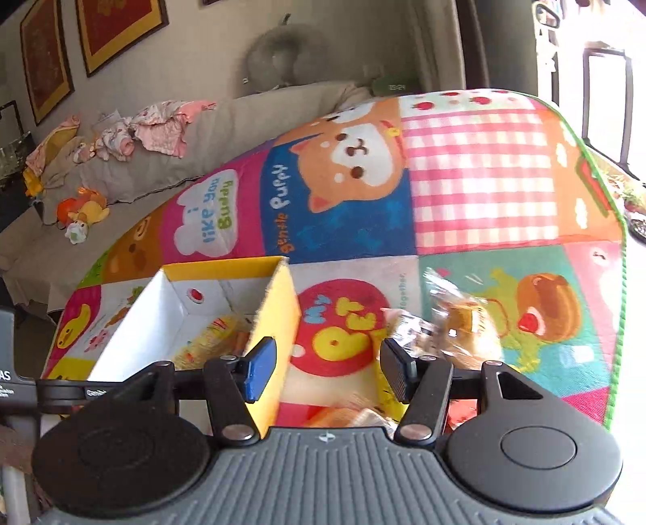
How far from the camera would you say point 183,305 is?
346 millimetres

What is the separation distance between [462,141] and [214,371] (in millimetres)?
369

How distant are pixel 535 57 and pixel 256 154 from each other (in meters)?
0.88

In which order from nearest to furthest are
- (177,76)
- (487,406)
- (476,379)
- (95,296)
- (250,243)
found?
1. (487,406)
2. (476,379)
3. (250,243)
4. (95,296)
5. (177,76)

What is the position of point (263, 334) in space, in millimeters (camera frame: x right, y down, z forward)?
(-51, 49, 231)

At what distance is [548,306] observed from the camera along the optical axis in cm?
25.9

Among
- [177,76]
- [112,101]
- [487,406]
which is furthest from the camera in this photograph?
[112,101]

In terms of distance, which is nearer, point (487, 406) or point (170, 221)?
point (487, 406)

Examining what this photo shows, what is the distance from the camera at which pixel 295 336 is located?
31.2 cm

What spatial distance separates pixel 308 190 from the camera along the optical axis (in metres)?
0.38

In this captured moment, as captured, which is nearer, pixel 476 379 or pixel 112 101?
pixel 476 379

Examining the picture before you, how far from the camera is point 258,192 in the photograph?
0.40 meters

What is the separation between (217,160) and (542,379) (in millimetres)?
1163

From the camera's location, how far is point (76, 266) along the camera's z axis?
0.80 metres

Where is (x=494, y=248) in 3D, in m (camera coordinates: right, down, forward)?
(0.205, -0.030, 0.333)

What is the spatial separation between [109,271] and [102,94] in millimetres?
1481

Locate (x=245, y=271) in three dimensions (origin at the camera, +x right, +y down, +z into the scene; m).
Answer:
(-0.086, 0.000, 0.304)

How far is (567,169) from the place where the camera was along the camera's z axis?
0.952 feet

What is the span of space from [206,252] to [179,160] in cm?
87.3

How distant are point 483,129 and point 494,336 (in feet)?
0.86

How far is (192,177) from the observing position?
110.4cm

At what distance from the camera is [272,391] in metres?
0.24

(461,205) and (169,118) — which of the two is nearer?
(461,205)
